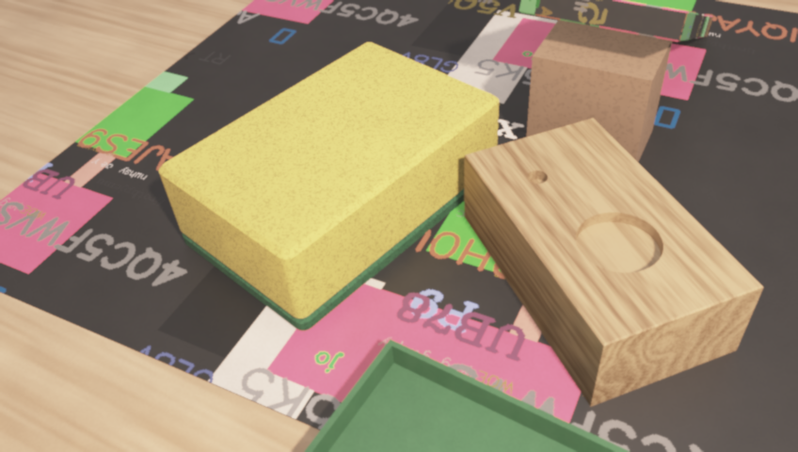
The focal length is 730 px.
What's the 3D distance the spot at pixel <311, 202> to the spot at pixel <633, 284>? 10.7cm
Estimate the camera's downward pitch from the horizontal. 44°
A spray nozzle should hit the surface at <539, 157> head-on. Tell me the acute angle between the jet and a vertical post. 0°
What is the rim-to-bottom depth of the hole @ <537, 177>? 0.4cm
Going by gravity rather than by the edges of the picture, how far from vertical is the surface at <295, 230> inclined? 90°
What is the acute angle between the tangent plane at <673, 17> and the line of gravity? 27°
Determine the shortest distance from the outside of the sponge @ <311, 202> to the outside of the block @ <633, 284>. 0.5cm
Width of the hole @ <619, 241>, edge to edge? 2.7cm
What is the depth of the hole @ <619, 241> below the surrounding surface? 0.4cm
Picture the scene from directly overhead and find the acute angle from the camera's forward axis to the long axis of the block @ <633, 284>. 17°
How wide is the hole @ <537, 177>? 0.7cm
